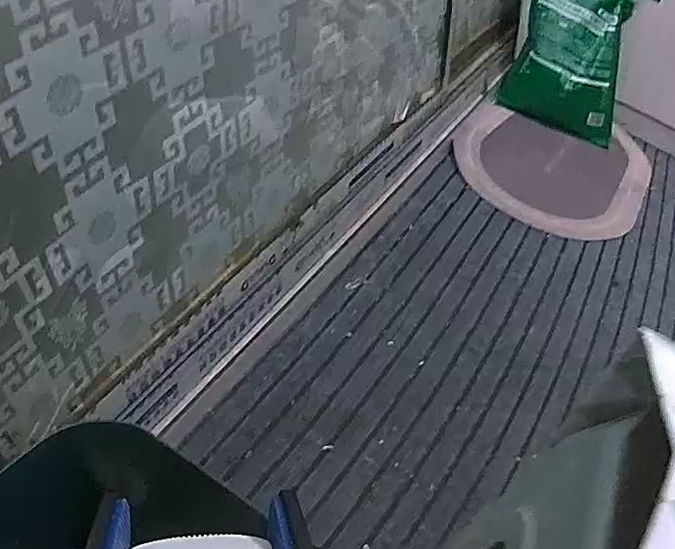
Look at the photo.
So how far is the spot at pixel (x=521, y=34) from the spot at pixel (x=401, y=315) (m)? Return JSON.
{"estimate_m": 0.843}
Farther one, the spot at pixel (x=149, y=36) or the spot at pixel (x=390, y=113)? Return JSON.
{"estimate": "spot at pixel (x=390, y=113)"}
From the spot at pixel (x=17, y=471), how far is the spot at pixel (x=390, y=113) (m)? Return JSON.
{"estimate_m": 0.711}
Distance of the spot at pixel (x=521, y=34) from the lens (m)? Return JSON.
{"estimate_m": 1.245}
